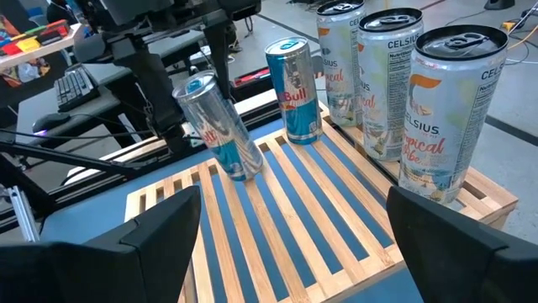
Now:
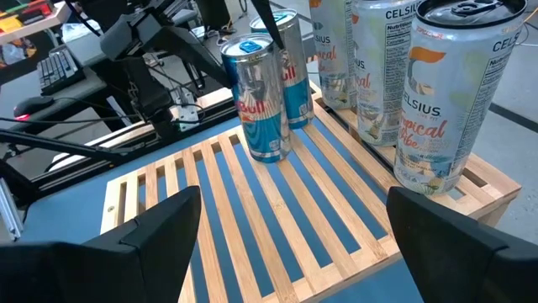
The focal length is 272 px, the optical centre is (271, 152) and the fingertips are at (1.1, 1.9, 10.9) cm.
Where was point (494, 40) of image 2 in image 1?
[482, 70]
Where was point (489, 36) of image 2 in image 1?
[477, 67]
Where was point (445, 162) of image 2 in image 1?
[445, 175]
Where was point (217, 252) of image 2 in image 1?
[234, 260]
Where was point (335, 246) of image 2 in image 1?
[345, 254]
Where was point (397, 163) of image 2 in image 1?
[401, 177]
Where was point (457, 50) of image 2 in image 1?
[451, 78]
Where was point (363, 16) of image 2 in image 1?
[368, 45]
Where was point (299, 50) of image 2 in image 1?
[309, 72]
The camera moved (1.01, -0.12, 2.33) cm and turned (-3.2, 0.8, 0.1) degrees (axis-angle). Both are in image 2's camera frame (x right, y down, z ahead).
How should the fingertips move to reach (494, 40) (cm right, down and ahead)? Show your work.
In image 1: (482, 70)
Lens distortion: small
Without the rotation = (482, 70) rotated by (3.2, -0.8, -0.1) degrees = (480, 54)
Shift in x = 480 − 494 = -14 px
Pixels from centre = 480 − 271 = 209 px
Depth = (focal length × move right − pixels from centre × move ahead) ÷ shift = (272 × 1.01 − 209 × 2.33) ÷ (-14) = (274.72 − 486.97) ÷ (-14) = -212.25 ÷ (-14) = 15.2 cm
Right of the camera ≈ 12.7 cm
Down from the camera ≈ -6.3 cm
From the fingertips = (right, down, depth) − fingertips = (12.7, -6.3, 15.2) − (1.1, 1.9, 10.9) = (11.6, -8.2, 4.3) cm
Would closing now pinch that exact spot? no
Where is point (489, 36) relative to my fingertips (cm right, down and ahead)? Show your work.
In image 1: (477, 67)
Lens distortion: small
Without the rotation = (477, 67) rotated by (3.2, -0.8, -0.1) degrees = (475, 51)
Shift in y = 51 − 36 = 15 px
Pixels from centre = 51 − 152 = -101 px
Depth = (focal length × move down − pixels from centre × move ahead) ÷ shift = (272 × (-0.12) − (-101) × 2.33) ÷ 15 = (-32.64 − (-235.33)) ÷ 15 = 202.69 ÷ 15 = 13.5 cm
Right of the camera ≈ 11.0 cm
Down from the camera ≈ -5.9 cm
From the fingertips = (right, down, depth) − fingertips = (11.0, -5.9, 13.5) − (1.1, 1.9, 10.9) = (9.9, -7.8, 2.6) cm
Would closing now pinch that exact spot? no
